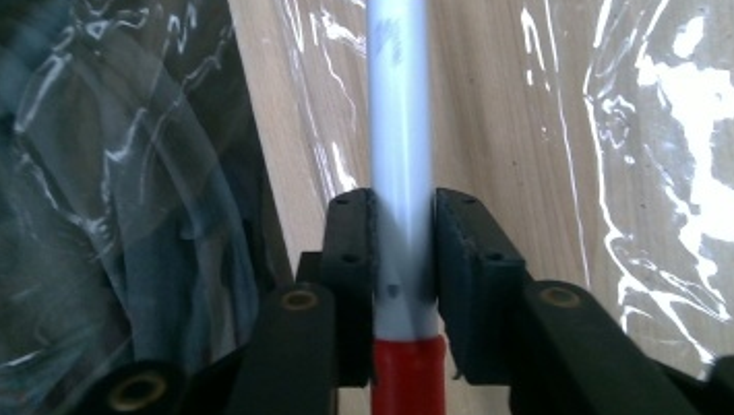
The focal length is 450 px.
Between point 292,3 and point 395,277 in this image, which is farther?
point 292,3

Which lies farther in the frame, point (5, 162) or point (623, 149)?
point (5, 162)

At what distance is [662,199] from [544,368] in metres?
0.14

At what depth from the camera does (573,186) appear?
176 mm

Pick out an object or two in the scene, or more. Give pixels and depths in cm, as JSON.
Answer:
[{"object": "red cap", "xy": [408, 393], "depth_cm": 9.8}]

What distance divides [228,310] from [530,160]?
0.590 feet

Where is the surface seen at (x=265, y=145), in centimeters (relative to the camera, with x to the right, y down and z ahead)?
(-4.3, -2.6, 18.9)

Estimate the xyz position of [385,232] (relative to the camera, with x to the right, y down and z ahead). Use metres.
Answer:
(0.004, 0.006, 0.109)

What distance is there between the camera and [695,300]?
0.18 metres

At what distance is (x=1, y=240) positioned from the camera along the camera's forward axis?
0.20 meters

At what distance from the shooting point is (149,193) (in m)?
0.23

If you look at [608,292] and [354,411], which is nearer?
[608,292]

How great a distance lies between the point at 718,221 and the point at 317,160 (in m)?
0.16

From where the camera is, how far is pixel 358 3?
0.577 ft

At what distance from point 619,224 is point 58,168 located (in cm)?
25.3

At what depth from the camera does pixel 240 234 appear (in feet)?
0.84

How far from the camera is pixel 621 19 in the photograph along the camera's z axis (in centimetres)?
16.4

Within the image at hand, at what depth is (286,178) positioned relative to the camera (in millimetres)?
190
